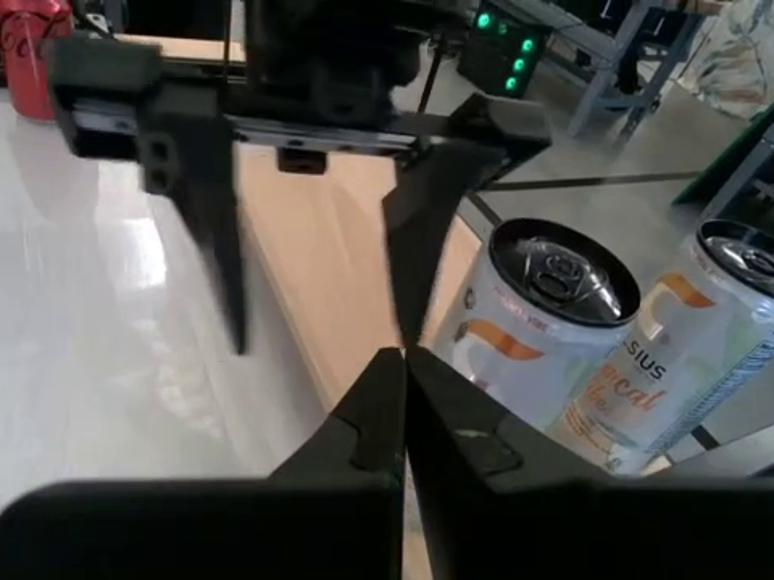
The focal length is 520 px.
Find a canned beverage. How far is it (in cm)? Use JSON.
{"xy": [534, 327], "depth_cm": 16.9}
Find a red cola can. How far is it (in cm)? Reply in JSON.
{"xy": [24, 47], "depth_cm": 48.4}
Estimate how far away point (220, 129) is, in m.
0.165
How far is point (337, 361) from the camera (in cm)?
33.2
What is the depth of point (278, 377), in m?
0.366
